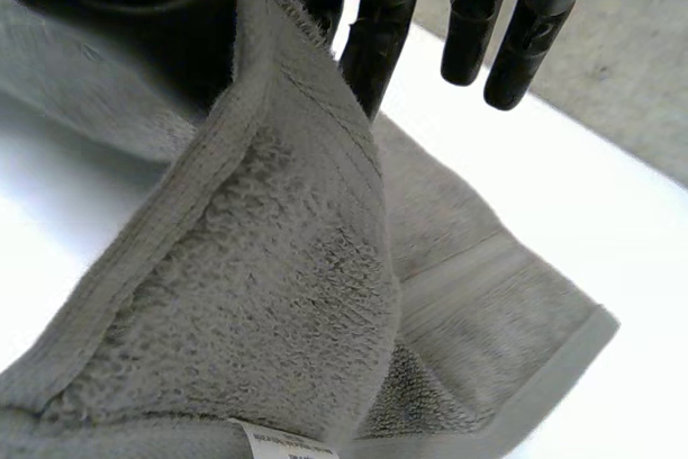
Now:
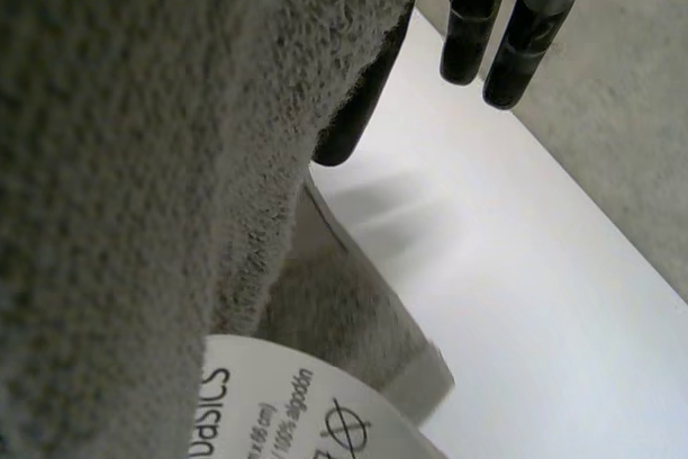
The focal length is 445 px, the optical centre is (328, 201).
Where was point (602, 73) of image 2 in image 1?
[652, 82]
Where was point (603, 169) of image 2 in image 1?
[675, 154]
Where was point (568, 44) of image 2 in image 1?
[618, 66]
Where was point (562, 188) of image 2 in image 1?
[645, 178]
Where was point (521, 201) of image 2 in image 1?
[616, 198]
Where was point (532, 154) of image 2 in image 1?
[612, 157]
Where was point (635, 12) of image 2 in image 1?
[667, 33]
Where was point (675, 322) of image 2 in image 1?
out of view
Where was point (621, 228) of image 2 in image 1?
out of view
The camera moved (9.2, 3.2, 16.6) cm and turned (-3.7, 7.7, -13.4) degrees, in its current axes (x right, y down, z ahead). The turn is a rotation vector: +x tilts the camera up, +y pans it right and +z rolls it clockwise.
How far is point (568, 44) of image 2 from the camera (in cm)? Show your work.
Match in image 1: (618, 66)
Lens distortion: small
Without the rotation = (618, 66) rotated by (3.7, -7.7, 13.4) degrees = (568, 107)
Disparity in y = 107 − 44 = 63 px
Pixels from centre = 107 − 201 = -94 px
Depth = (focal length × move down − pixels from centre × move ahead) ÷ disparity = (445 × 3.2 − (-94) × 16.6) ÷ 63 = (1424 − (-1560.4)) ÷ 63 = 2984.4 ÷ 63 = 47.4 cm
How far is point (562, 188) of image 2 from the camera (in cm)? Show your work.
Match in image 1: (645, 178)
Lens distortion: small
Without the rotation = (645, 178) rotated by (3.7, -7.7, 13.4) degrees = (563, 214)
Disparity in y = 214 − 188 = 26 px
Pixels from centre = 214 − 201 = 13 px
Depth = (focal length × move down − pixels from centre × move ahead) ÷ disparity = (445 × 3.2 − 13 × 16.6) ÷ 26 = (1424 − 215.8) ÷ 26 = 1208.2 ÷ 26 = 46.5 cm
